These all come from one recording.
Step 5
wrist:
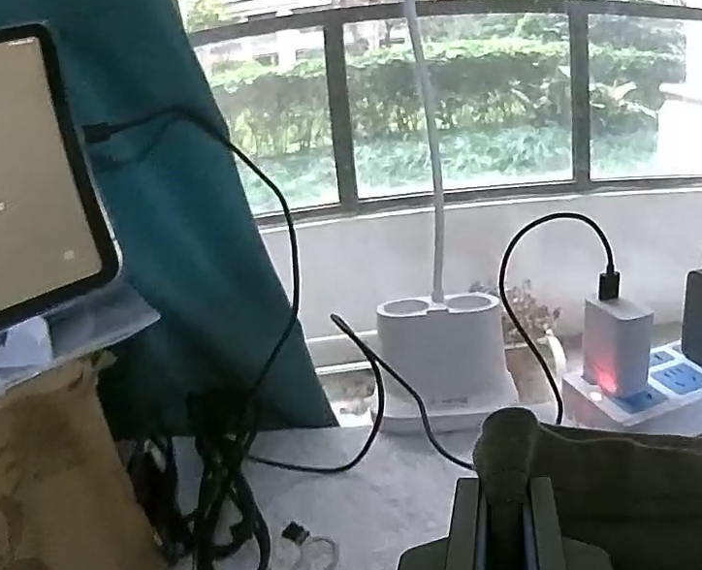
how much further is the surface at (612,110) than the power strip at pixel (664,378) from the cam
By about 57.0 in.

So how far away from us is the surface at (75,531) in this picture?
Estimated at 9.6 in.

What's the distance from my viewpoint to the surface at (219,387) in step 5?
Estimated at 14.9 in.

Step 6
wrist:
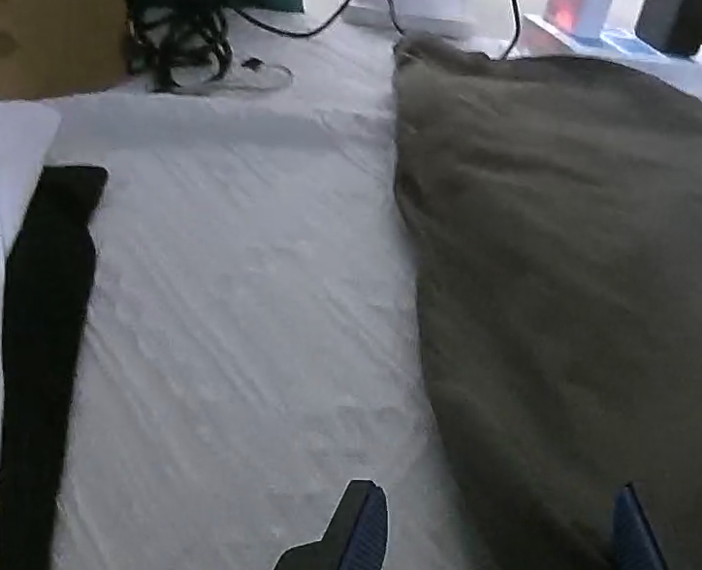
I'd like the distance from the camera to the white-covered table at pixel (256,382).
6.7 in, roughly.

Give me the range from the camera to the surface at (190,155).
Roughly 9.8 in.

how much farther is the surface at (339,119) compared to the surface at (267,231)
Just about 2.3 in.

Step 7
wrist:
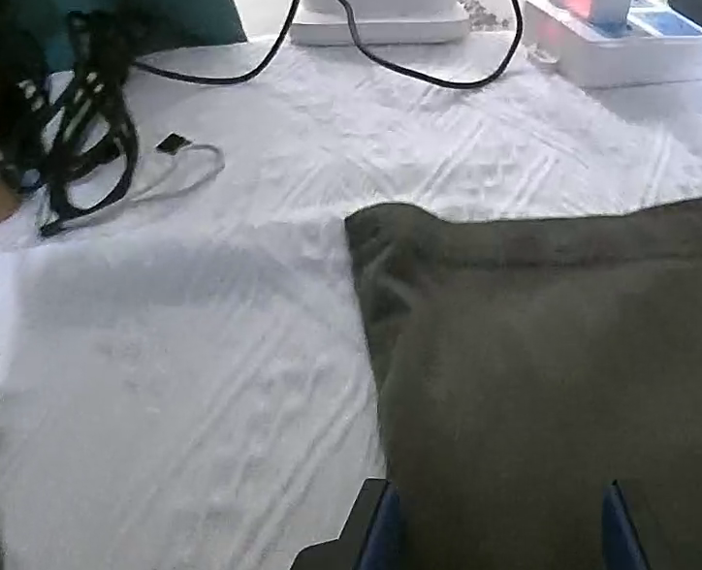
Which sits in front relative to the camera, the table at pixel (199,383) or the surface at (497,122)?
The nearer one is the table at pixel (199,383).

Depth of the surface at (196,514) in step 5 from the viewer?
Maybe 12.4 in.

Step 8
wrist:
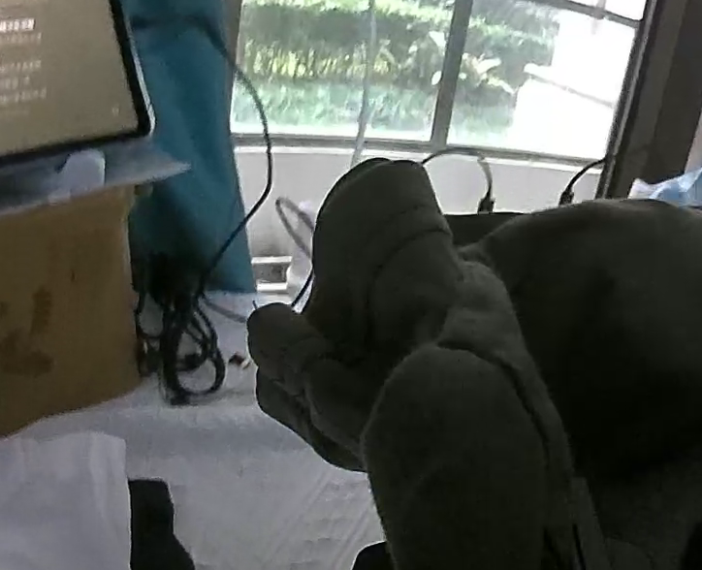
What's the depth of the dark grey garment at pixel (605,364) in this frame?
That's 5.5 in.

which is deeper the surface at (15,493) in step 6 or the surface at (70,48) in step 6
Farther: the surface at (70,48) in step 6

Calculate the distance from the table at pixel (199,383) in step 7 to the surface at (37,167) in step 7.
~5.5 in

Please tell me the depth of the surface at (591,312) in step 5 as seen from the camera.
The camera is 14.1 in from the surface at (591,312) in step 5.

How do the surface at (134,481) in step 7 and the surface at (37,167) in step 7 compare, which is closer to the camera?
The surface at (134,481) in step 7 is in front.

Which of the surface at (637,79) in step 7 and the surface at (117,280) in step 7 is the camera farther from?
Farther: the surface at (637,79) in step 7

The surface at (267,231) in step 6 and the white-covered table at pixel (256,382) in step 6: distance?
It comes to 2.6 in.

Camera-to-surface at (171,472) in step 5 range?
It's about 13.7 in away.

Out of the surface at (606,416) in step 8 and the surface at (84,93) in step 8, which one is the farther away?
Looks like the surface at (84,93) in step 8.

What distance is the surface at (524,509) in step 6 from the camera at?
Roughly 5.3 in from the viewpoint.

